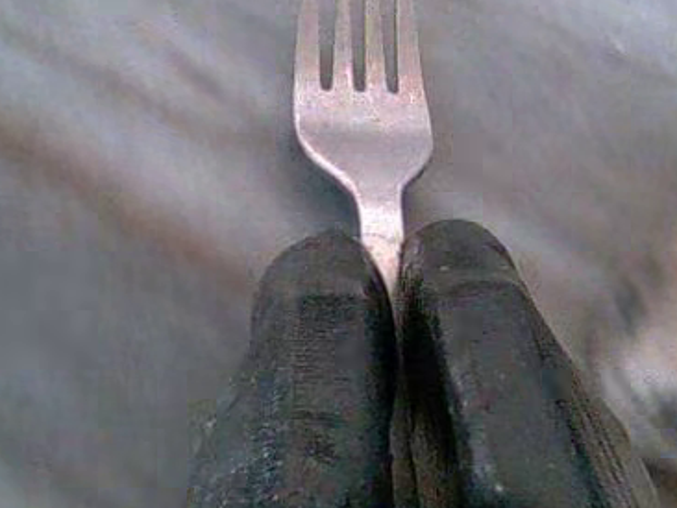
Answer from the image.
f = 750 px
> Let me know the depth of the fork at [365, 93].
13.1 cm
> Which has the larger distance to the camera, the point at [544, 178] or the point at [295, 353]?
The point at [544, 178]
> Tell me how far into the scene the point at [252, 191] sits, measured from the camera.
12.3 cm
> I'd like the distance from the camera to the point at [481, 314].
7.2 cm
> camera to the point at [41, 290] distance pls
11.0 cm
> Along the viewing direction, how far away is the point at [74, 357]?
10.6 cm
> From where this photo was taken, how far away is the point at [322, 270]?
8.2 cm
